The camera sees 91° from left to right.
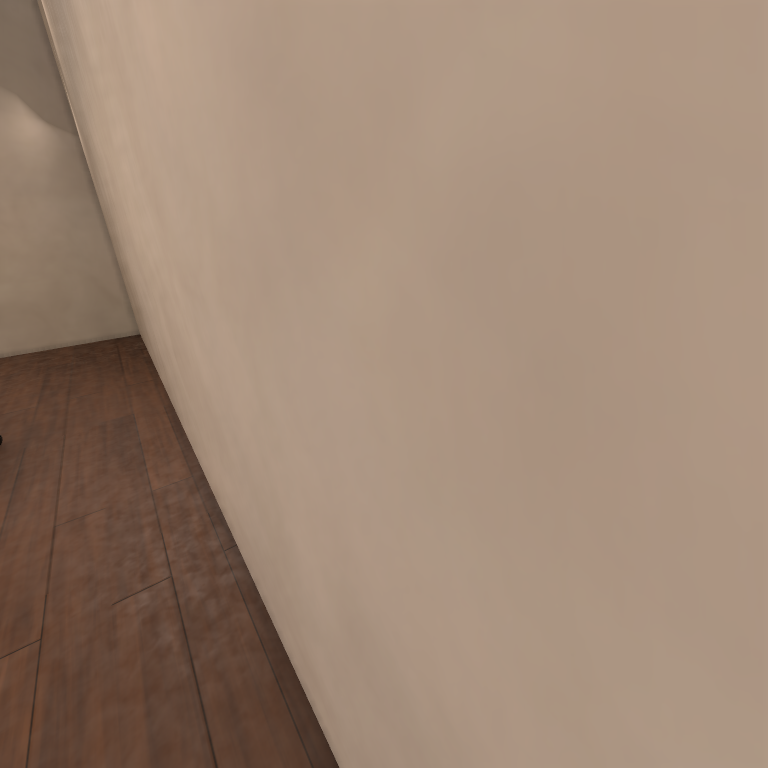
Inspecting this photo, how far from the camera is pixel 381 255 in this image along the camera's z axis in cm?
16.0

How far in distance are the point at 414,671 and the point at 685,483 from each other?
24.1 centimetres

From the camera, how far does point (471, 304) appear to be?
127mm

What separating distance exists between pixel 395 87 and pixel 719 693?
199 mm

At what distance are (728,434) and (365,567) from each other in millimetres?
247

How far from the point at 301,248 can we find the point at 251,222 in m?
0.085

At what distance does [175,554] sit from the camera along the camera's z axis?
102.8 centimetres

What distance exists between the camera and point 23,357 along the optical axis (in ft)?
8.505

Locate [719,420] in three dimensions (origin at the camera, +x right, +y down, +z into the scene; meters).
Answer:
(0.071, 0.008, 0.080)

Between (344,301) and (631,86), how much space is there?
0.140 meters

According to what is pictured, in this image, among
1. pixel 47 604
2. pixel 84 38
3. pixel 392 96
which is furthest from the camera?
pixel 47 604

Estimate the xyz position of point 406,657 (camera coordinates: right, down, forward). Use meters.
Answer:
(0.015, 0.187, 0.257)

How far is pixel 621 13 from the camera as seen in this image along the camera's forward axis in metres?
0.075

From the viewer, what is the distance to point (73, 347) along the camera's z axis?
2.765m

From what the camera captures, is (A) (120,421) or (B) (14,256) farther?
(B) (14,256)

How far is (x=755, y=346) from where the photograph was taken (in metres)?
0.072

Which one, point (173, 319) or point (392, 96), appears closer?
point (392, 96)

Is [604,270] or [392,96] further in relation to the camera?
[392,96]

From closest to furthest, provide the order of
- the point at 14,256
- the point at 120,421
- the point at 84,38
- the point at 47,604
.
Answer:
the point at 84,38 < the point at 47,604 < the point at 120,421 < the point at 14,256

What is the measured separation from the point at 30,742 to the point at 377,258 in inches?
41.44

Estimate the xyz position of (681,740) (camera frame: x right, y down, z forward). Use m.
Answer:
(0.084, 0.101, 0.107)

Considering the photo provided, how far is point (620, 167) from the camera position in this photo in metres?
0.082

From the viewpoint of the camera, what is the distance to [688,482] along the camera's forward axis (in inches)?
3.46
